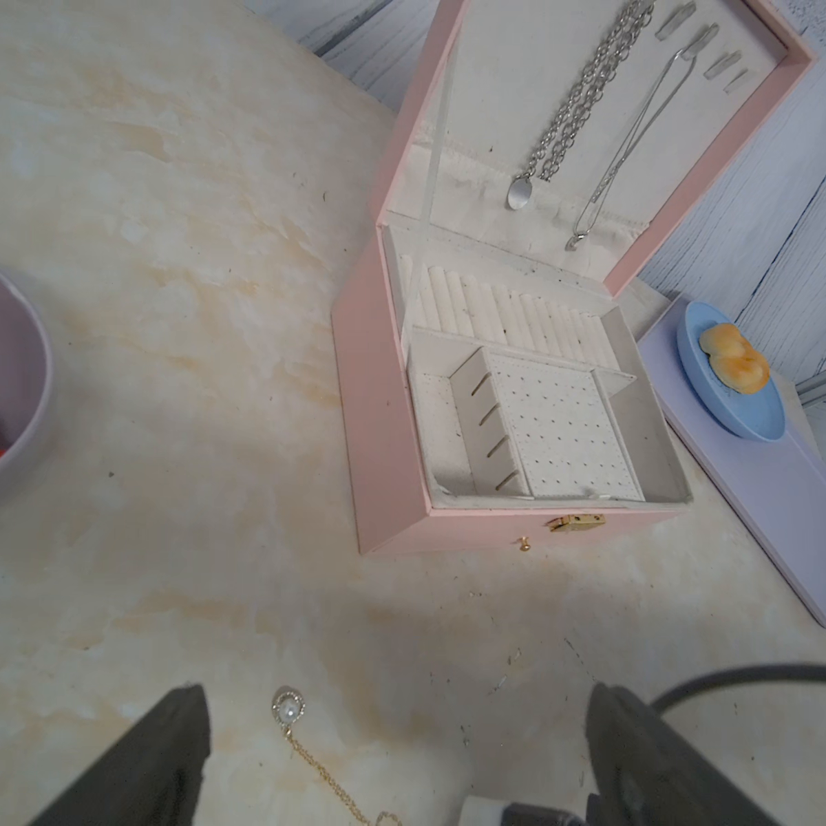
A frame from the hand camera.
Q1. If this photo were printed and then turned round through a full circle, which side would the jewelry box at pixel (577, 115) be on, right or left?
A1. Right.

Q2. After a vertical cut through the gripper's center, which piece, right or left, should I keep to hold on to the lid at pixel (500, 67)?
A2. Right.

